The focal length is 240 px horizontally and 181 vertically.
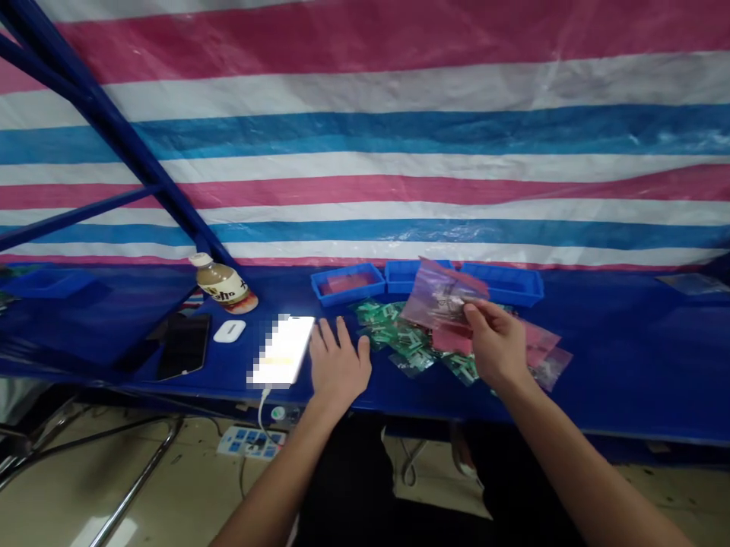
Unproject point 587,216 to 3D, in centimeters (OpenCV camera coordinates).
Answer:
(45.8, -15.5, 50.0)

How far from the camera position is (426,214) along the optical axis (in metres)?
0.57

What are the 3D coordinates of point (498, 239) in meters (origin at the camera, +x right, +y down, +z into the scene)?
(0.318, -0.108, 0.574)

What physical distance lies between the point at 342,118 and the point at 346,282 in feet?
1.31

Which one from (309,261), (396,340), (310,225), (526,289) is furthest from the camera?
(309,261)

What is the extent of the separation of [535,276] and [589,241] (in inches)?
7.05

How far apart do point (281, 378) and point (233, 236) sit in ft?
1.52

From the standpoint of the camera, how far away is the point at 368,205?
552 millimetres

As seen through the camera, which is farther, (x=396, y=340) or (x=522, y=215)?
(x=522, y=215)

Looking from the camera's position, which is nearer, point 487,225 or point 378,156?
point 378,156

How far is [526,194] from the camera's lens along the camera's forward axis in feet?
1.53

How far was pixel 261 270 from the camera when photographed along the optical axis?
683 mm

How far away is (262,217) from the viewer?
0.56 m

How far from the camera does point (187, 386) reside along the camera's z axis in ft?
1.31

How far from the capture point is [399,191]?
517mm

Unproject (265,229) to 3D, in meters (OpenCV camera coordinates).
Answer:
(-0.246, -0.144, 0.591)

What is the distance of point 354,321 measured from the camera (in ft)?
1.53

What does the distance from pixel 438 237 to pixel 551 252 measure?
26.0 centimetres

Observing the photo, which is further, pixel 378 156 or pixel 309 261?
pixel 309 261

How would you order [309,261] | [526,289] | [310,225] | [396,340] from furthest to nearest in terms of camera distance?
[309,261], [310,225], [526,289], [396,340]

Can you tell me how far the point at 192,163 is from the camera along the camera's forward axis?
0.45 meters

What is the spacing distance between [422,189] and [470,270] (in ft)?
0.83

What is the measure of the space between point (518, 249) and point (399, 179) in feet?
1.16
